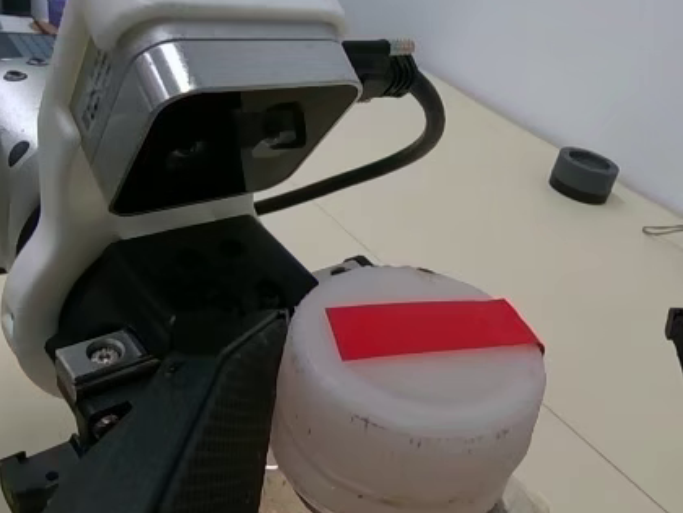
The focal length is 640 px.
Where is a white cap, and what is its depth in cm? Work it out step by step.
Position in the image: (402, 447)
Edges: (280, 375), (531, 438)
Size in the image = √((531 − 280)² + (438 − 375)²) = 259 px
Real size ≈ 3.9 cm
Distance = focal length × real size / size in the image = 640 × 3.9 / 259 = 9.6 cm
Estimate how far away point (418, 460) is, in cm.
8.9
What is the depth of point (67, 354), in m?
0.123
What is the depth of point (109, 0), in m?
0.098
